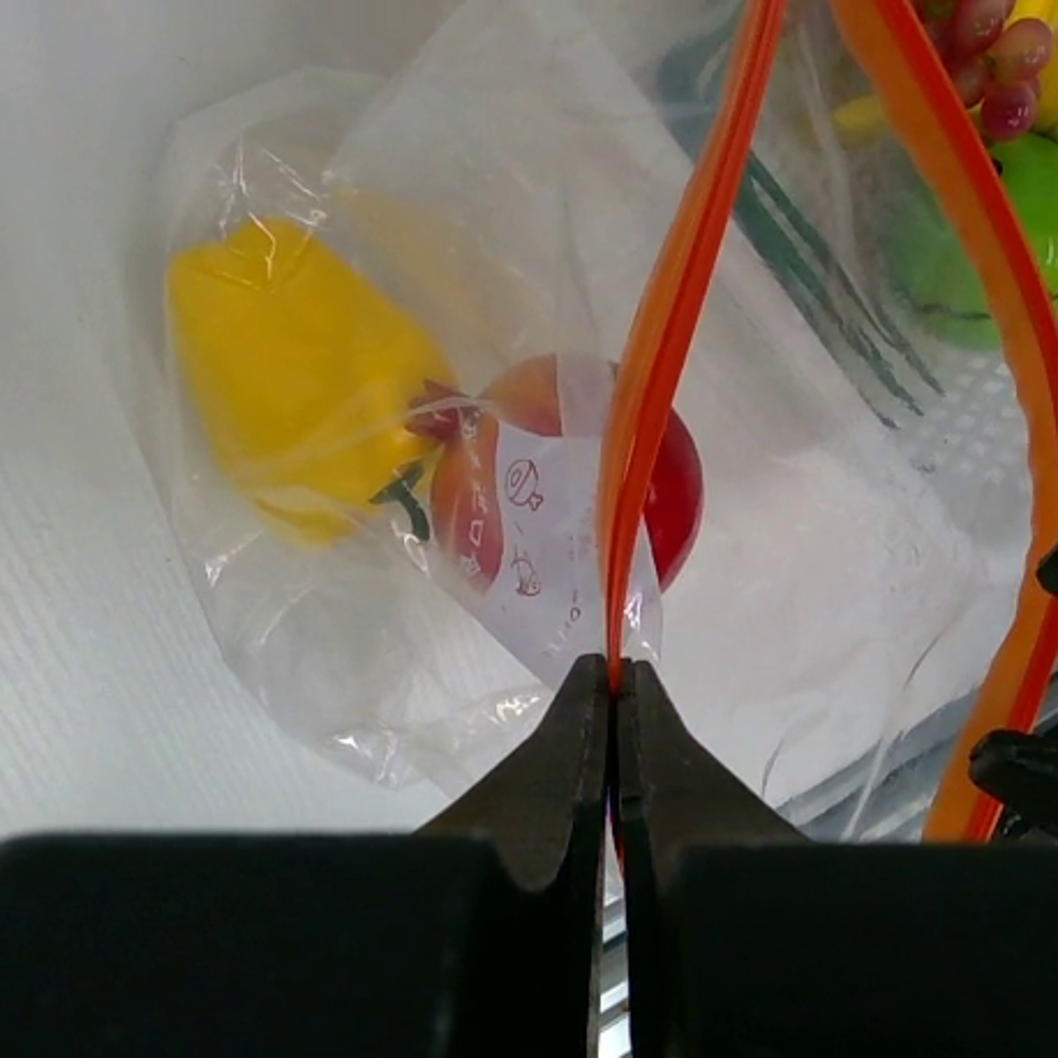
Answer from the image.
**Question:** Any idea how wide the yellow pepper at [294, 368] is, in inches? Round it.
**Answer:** It measures about 4in.

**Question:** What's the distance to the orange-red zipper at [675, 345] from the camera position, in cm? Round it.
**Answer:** Estimated at 13cm.

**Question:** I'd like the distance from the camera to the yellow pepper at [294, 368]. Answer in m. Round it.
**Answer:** 0.28m or so.

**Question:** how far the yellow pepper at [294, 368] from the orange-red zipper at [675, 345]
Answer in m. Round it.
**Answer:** Straight line: 0.19m.

